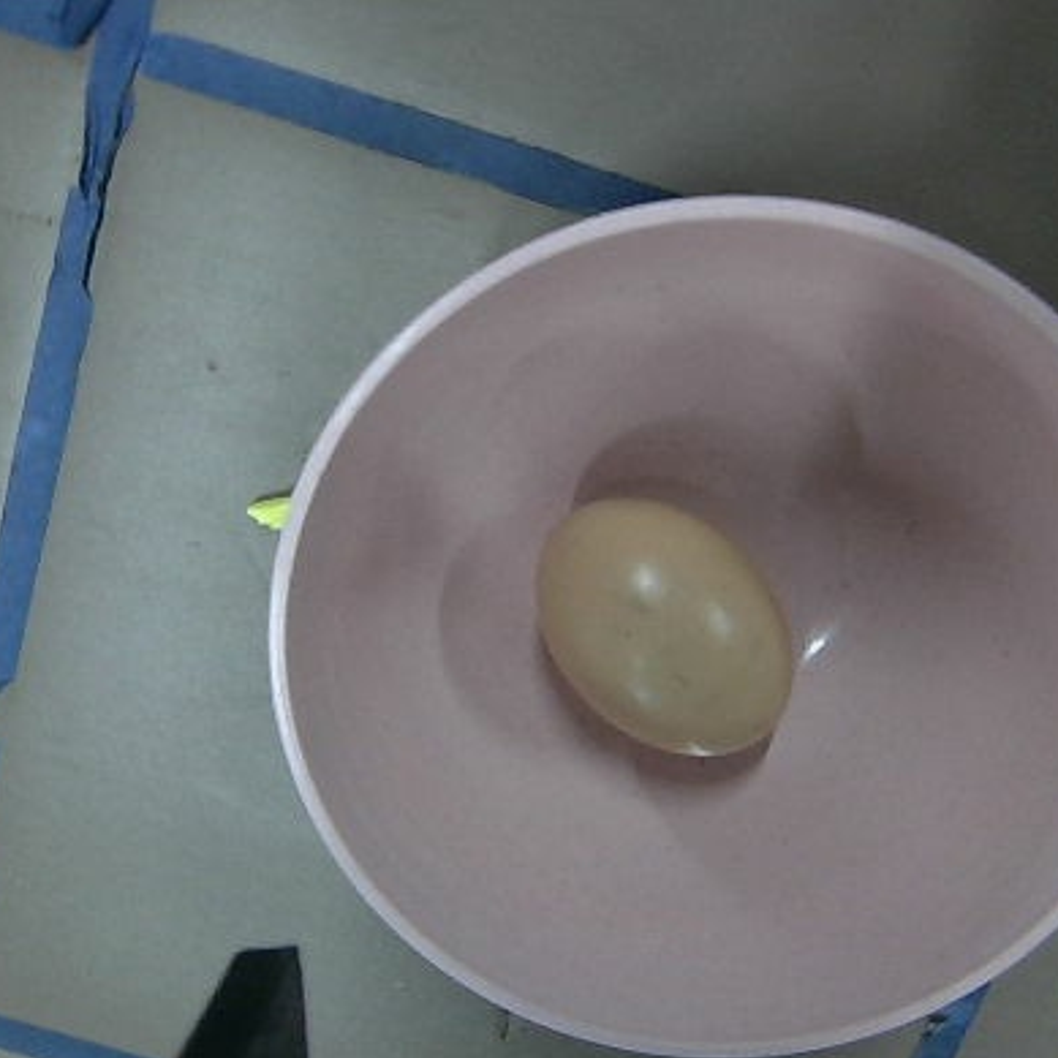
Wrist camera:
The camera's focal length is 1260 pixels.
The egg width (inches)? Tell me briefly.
Around 2.3 in, I'd say.
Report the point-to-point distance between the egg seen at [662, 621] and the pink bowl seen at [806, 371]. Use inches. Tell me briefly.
It comes to 2.2 in.
